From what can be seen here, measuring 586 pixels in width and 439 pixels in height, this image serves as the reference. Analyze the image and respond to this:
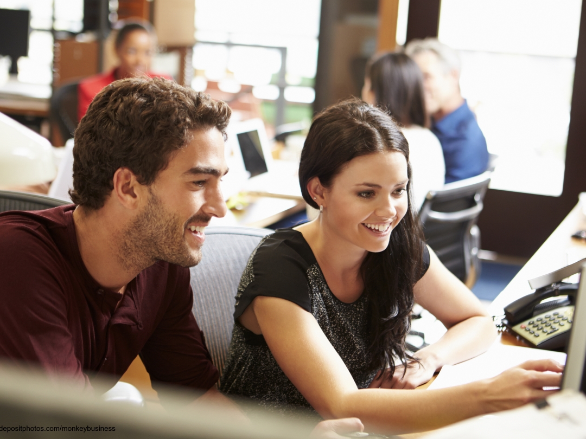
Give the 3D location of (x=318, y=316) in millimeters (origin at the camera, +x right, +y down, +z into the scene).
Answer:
(53, 201, 1337)

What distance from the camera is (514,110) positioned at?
15.3 ft

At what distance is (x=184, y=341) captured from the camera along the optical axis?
1.31m

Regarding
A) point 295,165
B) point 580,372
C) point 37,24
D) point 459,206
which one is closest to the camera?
point 580,372

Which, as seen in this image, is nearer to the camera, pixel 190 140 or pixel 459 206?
pixel 190 140

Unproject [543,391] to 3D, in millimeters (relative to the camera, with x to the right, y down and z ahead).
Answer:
(395, 271, 1013)

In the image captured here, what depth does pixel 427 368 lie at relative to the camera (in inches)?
53.7

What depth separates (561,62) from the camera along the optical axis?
444cm

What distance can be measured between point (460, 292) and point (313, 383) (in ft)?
1.84

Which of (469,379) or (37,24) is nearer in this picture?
(469,379)

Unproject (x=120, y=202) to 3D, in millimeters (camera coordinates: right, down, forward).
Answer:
(-300, -30, 1125)

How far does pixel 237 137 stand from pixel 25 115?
2.80 meters

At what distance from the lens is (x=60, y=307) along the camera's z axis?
1017 millimetres

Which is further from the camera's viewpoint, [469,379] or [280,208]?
[280,208]

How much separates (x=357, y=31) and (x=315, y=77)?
1.59ft

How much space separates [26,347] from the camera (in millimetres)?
958

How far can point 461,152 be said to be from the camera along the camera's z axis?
128 inches

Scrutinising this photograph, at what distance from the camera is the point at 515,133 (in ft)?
15.4

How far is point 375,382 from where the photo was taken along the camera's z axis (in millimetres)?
1406

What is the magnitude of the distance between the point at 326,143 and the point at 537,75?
3.67m

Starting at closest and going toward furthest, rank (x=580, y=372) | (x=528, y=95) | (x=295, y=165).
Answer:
(x=580, y=372), (x=295, y=165), (x=528, y=95)

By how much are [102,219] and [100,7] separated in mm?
4520

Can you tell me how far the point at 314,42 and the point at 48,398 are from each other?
615 cm
